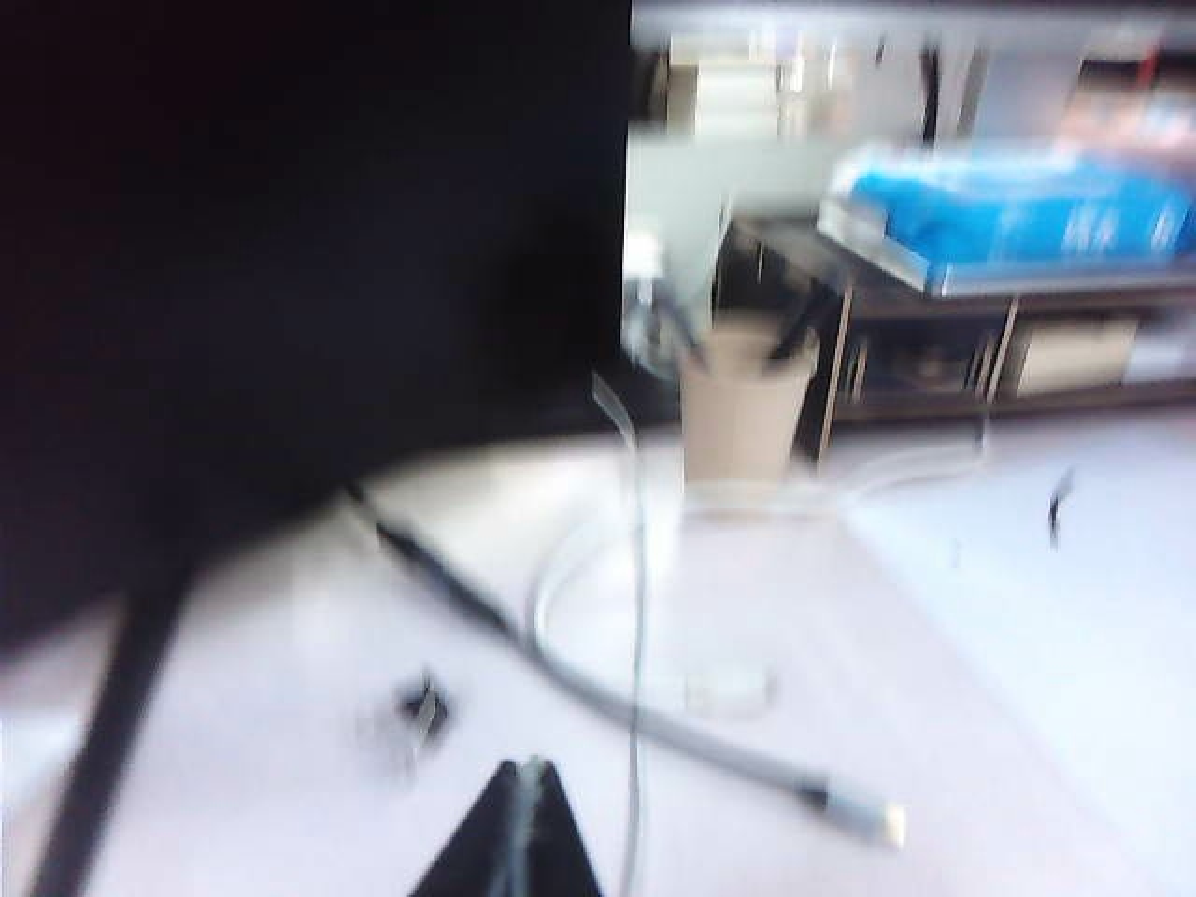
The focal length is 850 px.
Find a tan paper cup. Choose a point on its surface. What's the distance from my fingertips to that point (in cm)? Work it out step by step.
Where the fingertips would meet: at (531, 790), depth ≈ 9.5 cm
Tan paper cup: at (740, 410), depth ≈ 43.3 cm
Ahead = object depth - fingertip depth = 43.3 - 9.5 = 33.8 cm
Right of the fingertips ≈ 7.4 cm
Down from the fingertips ≈ -5.9 cm
Straight-line distance = √(ahead² + right² + down²) = √(33.8² + 7.4² + (-5.9)²) = 35.1 cm
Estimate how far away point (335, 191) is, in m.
0.332
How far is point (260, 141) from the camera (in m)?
0.303
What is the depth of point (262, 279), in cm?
32.2
